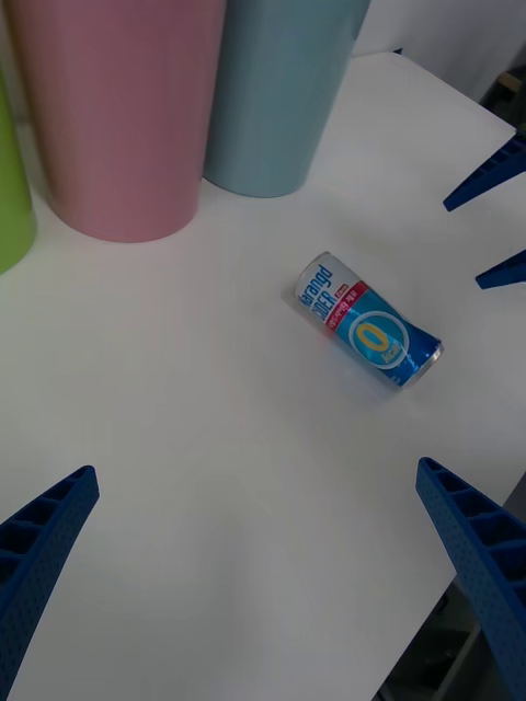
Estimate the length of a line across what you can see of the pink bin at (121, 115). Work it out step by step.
Real span ~ 13.1 cm
Edge pixels: (35, 121), (208, 121)
Span in the image = 208 - 35 = 173 px
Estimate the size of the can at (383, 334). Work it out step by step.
Real span ~ 13.0 cm
Edge pixels: (304, 272), (427, 369)
Span in the image = sqrt((427 - 304)**2 + (369 - 272)**2) = 157 px
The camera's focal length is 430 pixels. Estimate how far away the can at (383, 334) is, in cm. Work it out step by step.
Distance = focal length * real span / span in the image = 430 * 13.0 / 157 = 35.6 cm
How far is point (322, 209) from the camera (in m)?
0.49
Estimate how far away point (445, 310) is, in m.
0.46
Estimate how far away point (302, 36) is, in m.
0.34
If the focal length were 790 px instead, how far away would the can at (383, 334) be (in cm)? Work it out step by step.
Distance = focal length * real span / span in the image = 790 * 13.0 / 157 = 65.4 cm
